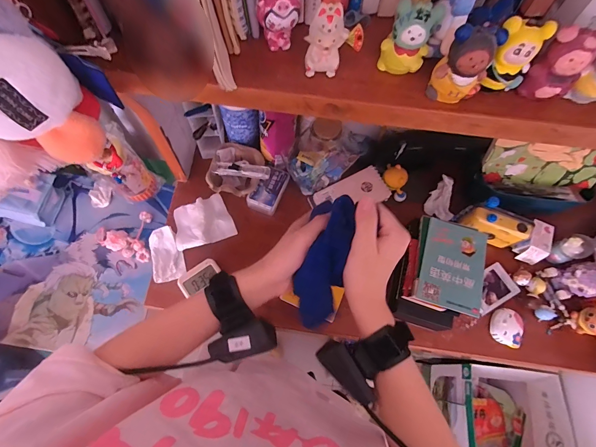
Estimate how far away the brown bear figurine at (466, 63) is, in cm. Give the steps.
Opposite edges: (485, 26), (443, 103)
Real span ≈ 7.2 cm
Apparent span = √((485 - 443)² + (103 - 26)²) = 88 px
Focal length ≈ 300 px
Depth = focal length × real span / apparent span = 300 × 7.2 / 88 = 24.5 cm
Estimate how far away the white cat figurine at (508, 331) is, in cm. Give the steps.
Opposite edges: (507, 308), (507, 347)
Real span ≈ 7.1 cm
Apparent span = 347 - 308 = 39 px
Depth = focal length × real span / apparent span = 300 × 7.1 / 39 = 54.6 cm
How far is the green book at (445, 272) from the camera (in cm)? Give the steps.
Opposite edges: (455, 223), (446, 309)
Real span ≈ 14.1 cm
Apparent span = √((455 - 446)² + (309 - 223)²) = 86 px
Depth = focal length × real span / apparent span = 300 × 14.1 / 86 = 49.2 cm
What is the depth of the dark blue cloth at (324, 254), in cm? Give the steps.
Opposite edges: (342, 195), (305, 327)
Real span ≈ 15.8 cm
Apparent span = √((342 - 305)² + (327 - 195)²) = 137 px
Depth = focal length × real span / apparent span = 300 × 15.8 / 137 = 34.6 cm
